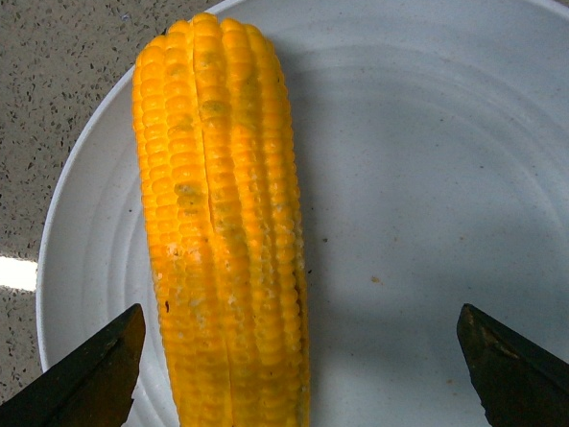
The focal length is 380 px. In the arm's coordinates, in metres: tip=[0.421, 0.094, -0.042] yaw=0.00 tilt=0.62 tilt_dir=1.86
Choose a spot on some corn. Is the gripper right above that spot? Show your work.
Corn: pixel (219, 234)
Spot straight below the gripper: (295, 310)
Gap right in the image ≈ -0.020 m
Gap up in the image ≈ 0.020 m
Image right, in the arm's axes = (cos(yaw), sin(yaw)) = (cos(0.00), sin(0.00)) = (1.000, 0.000)
Image up, in the arm's axes = (-sin(yaw), cos(yaw)) = (0.000, 1.000)
Move = gap right × image right + gap up × image up = -0.020 × (1.000, 0.000) + 0.020 × (0.000, 1.000) = (-0.020, 0.020) m
Target = tip + move = (0.421, 0.094) + (-0.020, 0.020) = (0.401, 0.114) m
Distance to move = √((-0.020)² + 0.020²) = 0.028 m
Lined up (within 0.02 m)? 0.028 ≥ 0.02, so no
